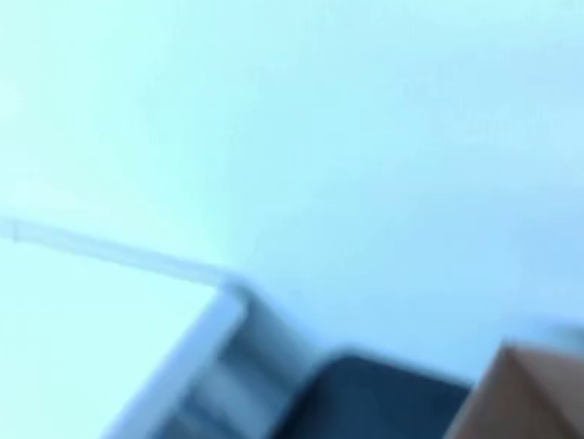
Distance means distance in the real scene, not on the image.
How far does pixel 564,170 sit from pixel 401,58? Round it. Spell it out. eight centimetres
In this picture, how far from the camera is pixel 401,58? Round it. Spell it out. thirty-nine centimetres
Does pixel 30,328 appear closer to the camera than pixel 537,333 in this picture? no
which of pixel 266,36 and pixel 85,238 does the camera see from farther away pixel 85,238
